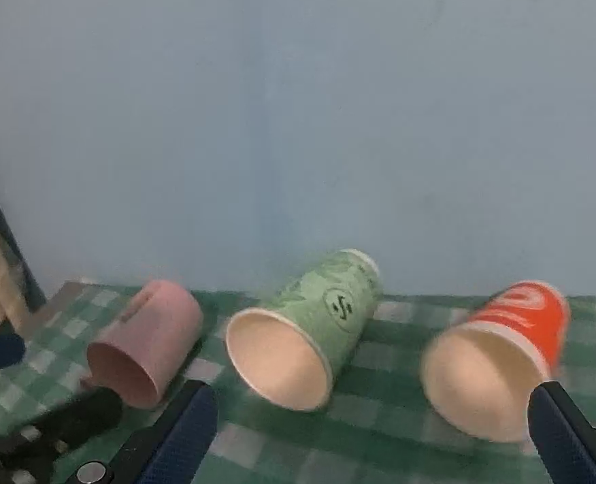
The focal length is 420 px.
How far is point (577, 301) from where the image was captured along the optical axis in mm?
316

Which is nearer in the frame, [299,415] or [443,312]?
[299,415]

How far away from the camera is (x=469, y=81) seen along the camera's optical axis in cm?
27.5

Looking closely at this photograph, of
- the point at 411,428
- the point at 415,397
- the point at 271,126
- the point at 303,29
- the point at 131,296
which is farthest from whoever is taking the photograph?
the point at 131,296

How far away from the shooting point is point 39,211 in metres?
0.523

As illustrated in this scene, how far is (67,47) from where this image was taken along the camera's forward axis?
38.3 cm

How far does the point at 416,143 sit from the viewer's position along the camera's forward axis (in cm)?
31.3

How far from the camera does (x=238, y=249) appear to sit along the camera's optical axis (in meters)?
0.422

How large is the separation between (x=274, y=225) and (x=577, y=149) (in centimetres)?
27.3

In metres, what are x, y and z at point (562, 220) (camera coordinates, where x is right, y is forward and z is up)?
(0.214, 0.295, 0.022)

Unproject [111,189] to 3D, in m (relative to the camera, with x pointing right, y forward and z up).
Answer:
(-0.216, 0.448, 0.062)

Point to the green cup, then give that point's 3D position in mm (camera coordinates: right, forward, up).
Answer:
(309, 329), at (7, 256, -54)

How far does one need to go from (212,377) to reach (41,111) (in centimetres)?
38.8

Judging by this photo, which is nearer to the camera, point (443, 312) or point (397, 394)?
point (397, 394)

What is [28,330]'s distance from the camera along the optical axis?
45.3cm

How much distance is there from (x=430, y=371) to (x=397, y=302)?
130 mm

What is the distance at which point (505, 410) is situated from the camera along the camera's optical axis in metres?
0.238

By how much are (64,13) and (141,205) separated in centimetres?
24.4

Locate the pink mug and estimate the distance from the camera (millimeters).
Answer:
[145, 343], 299 millimeters
